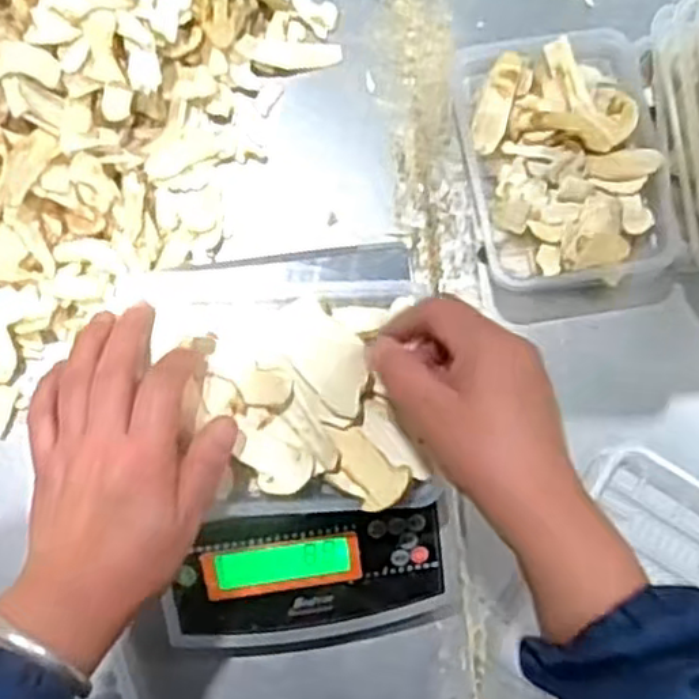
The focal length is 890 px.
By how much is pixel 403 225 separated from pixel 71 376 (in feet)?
0.905

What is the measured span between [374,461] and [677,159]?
309 millimetres

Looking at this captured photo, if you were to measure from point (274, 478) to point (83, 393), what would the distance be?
113mm

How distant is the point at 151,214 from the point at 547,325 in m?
0.293

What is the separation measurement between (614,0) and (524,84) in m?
0.127

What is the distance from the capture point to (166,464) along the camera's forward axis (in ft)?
1.549

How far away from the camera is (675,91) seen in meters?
0.610

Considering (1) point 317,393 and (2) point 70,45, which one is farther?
(2) point 70,45

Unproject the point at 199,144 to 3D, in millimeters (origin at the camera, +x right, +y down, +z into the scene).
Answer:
(-106, -145, 659)

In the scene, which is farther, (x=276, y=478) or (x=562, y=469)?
(x=276, y=478)

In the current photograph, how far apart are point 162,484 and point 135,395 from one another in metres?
0.050

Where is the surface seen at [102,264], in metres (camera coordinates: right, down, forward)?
(-0.170, -0.058, 0.639)

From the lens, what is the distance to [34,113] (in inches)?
23.86

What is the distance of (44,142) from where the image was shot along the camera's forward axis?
2.009 feet

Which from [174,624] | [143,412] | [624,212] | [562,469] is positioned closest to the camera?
[562,469]

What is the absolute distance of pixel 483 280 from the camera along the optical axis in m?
0.651

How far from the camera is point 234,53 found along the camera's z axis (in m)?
0.668

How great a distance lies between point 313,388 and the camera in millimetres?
517

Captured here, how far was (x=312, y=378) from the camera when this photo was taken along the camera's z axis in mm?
519

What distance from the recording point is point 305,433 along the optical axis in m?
0.516

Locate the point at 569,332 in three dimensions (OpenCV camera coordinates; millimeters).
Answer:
(163, -12, 650)

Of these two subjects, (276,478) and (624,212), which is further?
(624,212)

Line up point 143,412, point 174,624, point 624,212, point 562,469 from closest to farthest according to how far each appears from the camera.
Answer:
point 562,469
point 143,412
point 174,624
point 624,212
